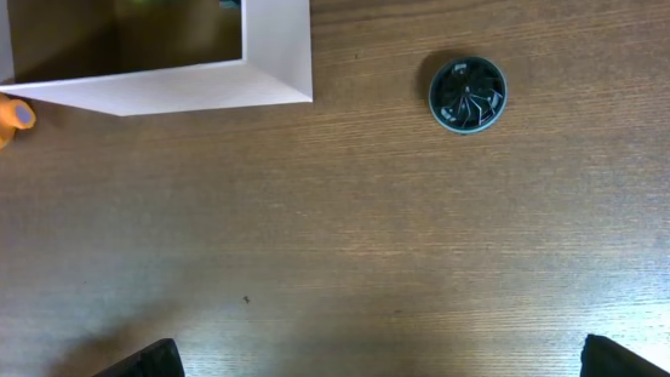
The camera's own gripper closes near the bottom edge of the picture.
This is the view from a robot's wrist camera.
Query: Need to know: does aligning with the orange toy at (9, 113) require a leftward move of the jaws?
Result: Yes
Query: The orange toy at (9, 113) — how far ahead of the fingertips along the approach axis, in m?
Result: 0.288 m
